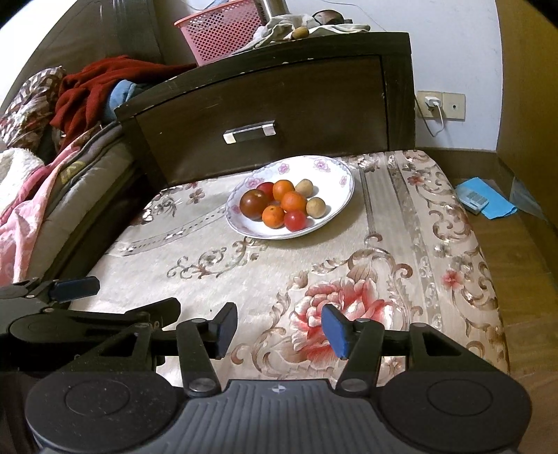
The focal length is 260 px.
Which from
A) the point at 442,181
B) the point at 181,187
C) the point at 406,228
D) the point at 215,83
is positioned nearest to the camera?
the point at 406,228

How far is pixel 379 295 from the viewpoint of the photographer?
0.775ft

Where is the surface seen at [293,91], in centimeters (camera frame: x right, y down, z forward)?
(2.0, -23.5, 34.2)

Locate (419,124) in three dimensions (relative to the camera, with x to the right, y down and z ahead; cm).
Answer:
(43.3, -38.1, 65.6)

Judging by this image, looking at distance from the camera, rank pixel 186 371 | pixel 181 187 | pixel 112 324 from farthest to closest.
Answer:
pixel 181 187, pixel 112 324, pixel 186 371

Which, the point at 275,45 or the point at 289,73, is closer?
the point at 275,45

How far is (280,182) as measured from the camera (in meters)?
0.355

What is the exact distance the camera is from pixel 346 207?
0.334 meters

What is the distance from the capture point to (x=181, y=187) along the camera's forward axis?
49.5cm

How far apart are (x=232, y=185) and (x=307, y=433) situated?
441 mm

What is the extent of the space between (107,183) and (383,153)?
0.520 metres

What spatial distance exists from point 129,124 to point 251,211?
337 millimetres

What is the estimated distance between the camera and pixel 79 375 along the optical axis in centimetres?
4.7

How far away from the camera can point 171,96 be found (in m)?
0.365

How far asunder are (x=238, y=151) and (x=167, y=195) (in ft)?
0.595

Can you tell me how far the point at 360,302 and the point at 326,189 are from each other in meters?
0.181

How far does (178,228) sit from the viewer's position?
412 mm

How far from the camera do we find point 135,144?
44.6cm

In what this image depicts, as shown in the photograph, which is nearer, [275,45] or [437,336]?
[437,336]

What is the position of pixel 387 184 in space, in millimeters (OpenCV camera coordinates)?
(155, -89, 343)

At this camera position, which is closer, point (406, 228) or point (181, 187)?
point (406, 228)

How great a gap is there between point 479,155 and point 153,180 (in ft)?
3.223

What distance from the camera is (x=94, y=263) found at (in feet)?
1.252
